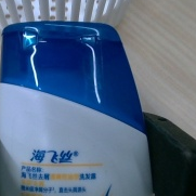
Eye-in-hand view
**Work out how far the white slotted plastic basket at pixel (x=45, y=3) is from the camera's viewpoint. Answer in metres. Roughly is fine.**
0.11

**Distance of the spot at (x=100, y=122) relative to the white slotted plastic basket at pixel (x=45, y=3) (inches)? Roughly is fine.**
3

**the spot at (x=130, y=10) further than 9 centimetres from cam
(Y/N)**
Y

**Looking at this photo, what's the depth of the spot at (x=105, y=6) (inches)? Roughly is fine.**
5

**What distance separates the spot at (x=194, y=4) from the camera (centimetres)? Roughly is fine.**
20

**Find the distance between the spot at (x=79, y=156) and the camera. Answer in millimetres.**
72

